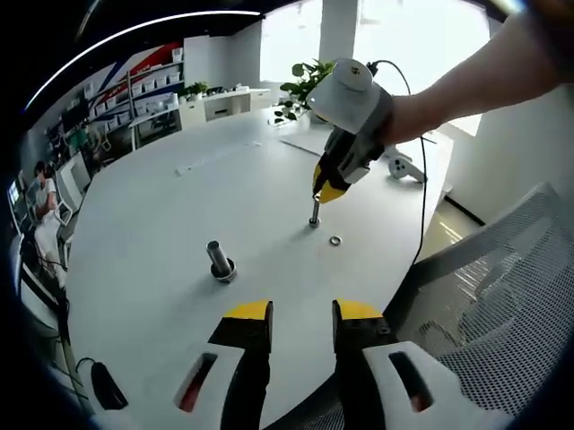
the thicker stud seen at 217,258 z distance from camera	21.9cm
the potted plant seen at 300,86 depth estimate	73.8cm
the slim upright stud seen at 315,214 distance from lens	32.2cm
the white table seen at 171,207 vs pixel 298,320 closest	pixel 298,320
